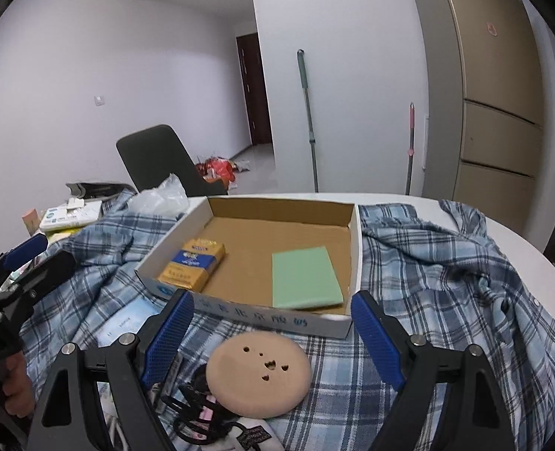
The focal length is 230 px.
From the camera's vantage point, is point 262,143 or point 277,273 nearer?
point 277,273

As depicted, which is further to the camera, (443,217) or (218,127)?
(218,127)

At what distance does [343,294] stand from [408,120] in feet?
4.095

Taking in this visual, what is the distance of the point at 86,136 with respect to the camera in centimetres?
114.4

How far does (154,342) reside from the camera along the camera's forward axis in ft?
0.221

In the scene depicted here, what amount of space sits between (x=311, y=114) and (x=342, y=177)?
423mm

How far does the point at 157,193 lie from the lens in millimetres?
411

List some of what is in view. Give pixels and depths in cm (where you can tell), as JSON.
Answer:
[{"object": "tan round sponge puff", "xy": [259, 373], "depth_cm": 14.6}, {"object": "cardboard box", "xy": [357, 242], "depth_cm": 24.3}, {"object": "green sponge", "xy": [306, 277], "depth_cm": 24.4}, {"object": "yellow tissue pack", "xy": [193, 264], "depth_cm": 26.1}, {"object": "plaid shirt", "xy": [420, 279], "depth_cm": 21.7}, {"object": "black cable", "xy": [193, 421]}]

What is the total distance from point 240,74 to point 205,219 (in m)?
4.036

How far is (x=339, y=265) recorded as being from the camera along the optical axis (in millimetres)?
263

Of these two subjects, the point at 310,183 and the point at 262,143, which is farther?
the point at 262,143

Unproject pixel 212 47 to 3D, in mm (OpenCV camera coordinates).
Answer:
(-906, -2585, 2487)

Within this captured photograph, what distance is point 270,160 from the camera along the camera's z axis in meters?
3.250

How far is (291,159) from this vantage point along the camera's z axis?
4.510ft

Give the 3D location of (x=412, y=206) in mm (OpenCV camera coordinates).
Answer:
(242, -35, 361)

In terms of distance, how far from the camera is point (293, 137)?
4.247 feet

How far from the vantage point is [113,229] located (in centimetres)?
30.2

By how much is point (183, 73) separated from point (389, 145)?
2366 mm
